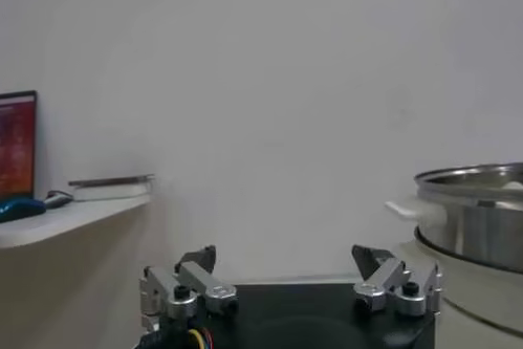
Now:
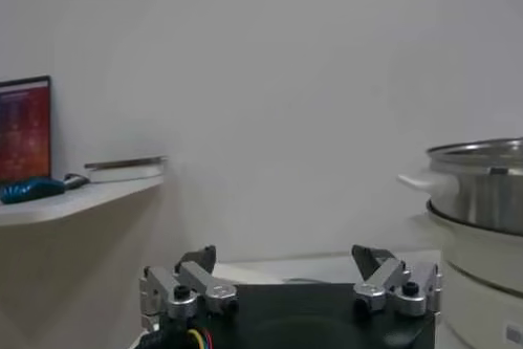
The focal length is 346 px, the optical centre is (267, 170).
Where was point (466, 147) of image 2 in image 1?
[455, 172]
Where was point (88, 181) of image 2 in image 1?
[71, 200]
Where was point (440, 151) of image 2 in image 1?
[429, 176]
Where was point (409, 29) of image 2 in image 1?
[398, 52]
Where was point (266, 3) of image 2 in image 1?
[257, 23]
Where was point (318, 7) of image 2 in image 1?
[308, 28]
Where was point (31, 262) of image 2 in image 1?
[11, 281]
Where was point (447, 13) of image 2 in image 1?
[435, 37]
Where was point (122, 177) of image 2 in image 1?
[106, 196]
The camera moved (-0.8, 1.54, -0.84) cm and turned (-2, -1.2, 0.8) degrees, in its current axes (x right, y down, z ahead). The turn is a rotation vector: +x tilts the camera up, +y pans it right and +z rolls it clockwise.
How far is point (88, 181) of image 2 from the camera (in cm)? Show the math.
In image 1: (71, 200)
Lens distortion: small
Without the rotation = (71, 200) rotated by (2, 1.2, -0.8) degrees = (81, 190)
Shift in y = 190 - 181 = 9 px, too small to triangulate
Estimated depth ~ 66.1 cm
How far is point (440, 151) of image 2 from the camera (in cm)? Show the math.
In image 1: (429, 176)
Lens distortion: small
Without the rotation = (429, 176) rotated by (2, 1.2, -0.8) degrees = (438, 162)
Shift in y = 162 - 151 = 11 px
Pixels from centre = 162 - 170 = -8 px
Depth = (focal length * move down - pixels from centre * move ahead) / shift = (346 * 1.54 - (-8) * (-0.84)) / 11 = (532.84 - 6.72) / 11 = 526.12 / 11 = 47.8 cm
